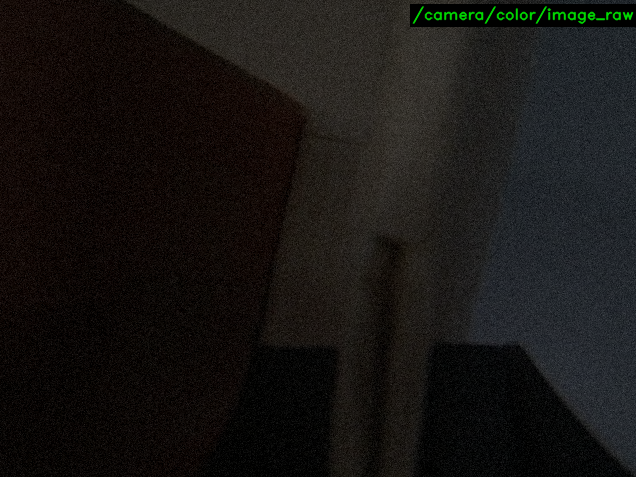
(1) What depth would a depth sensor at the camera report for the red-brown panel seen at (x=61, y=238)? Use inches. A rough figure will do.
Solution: 6 in
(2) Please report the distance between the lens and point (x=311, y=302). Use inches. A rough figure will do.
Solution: 10 in
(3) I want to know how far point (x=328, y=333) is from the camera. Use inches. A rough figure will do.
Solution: 10 in
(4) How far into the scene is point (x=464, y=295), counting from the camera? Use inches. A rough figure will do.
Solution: 6 in
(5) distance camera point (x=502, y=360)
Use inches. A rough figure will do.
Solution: 4 in
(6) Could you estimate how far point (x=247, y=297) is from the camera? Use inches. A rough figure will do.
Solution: 10 in
